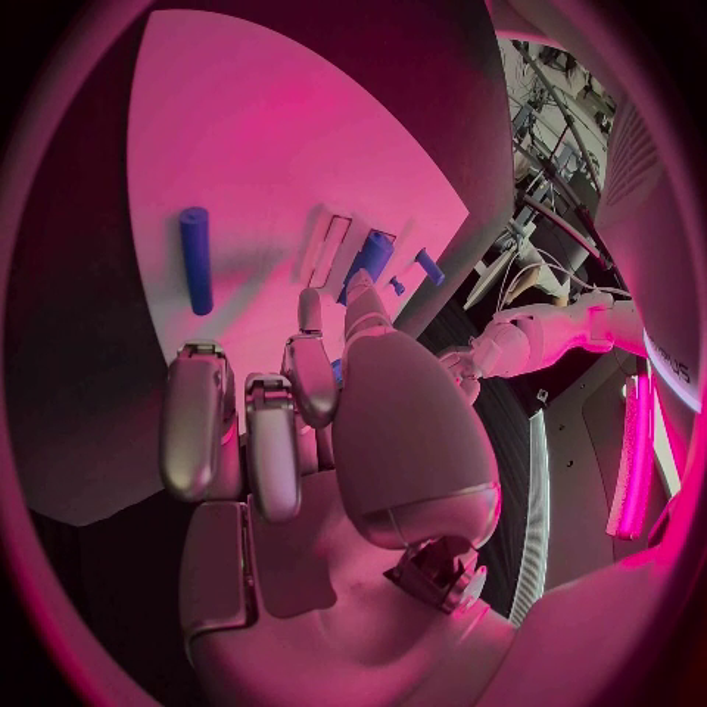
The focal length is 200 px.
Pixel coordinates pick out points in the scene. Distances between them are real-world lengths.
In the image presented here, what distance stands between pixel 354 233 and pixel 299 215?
42mm

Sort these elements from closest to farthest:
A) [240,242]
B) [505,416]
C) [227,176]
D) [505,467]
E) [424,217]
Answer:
[227,176] → [240,242] → [424,217] → [505,467] → [505,416]

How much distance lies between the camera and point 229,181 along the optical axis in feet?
0.242

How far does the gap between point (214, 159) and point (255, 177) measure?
0.023 meters

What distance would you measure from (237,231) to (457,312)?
2405 mm

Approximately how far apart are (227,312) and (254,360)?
0.066 meters

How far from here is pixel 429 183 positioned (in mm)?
162

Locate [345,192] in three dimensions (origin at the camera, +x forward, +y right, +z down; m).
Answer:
(0.122, -0.002, -0.089)

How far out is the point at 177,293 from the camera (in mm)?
91

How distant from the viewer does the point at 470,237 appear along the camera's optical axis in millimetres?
356

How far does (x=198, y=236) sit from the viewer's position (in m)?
0.070

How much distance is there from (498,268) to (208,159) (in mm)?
1664

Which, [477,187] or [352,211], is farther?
[477,187]

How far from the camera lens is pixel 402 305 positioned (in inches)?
14.72

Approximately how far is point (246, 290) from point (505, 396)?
2.724m

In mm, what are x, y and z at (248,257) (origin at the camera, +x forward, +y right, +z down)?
(112, -64, -48)

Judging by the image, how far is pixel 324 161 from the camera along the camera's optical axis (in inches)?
3.83

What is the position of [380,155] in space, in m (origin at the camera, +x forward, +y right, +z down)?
(0.114, 0.023, -0.111)

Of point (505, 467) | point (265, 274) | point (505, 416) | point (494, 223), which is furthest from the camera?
point (505, 416)

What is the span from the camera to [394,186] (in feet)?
0.466

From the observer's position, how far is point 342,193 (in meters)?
0.122

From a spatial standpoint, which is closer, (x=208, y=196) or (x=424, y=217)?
(x=208, y=196)

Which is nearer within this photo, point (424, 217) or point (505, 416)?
point (424, 217)
